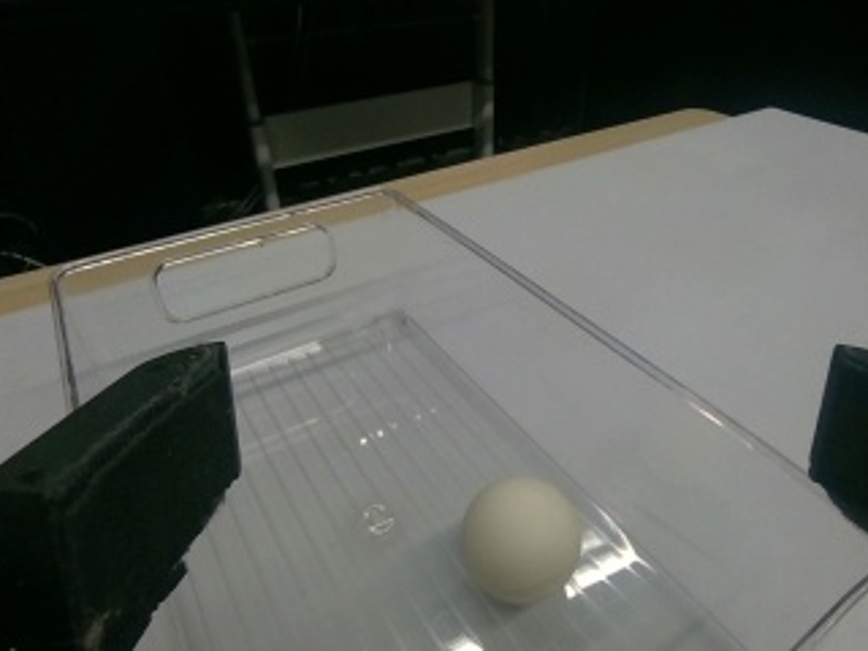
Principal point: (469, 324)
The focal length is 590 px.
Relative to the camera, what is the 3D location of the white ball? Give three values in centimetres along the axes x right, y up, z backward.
[1.7, -6.2, -18.8]
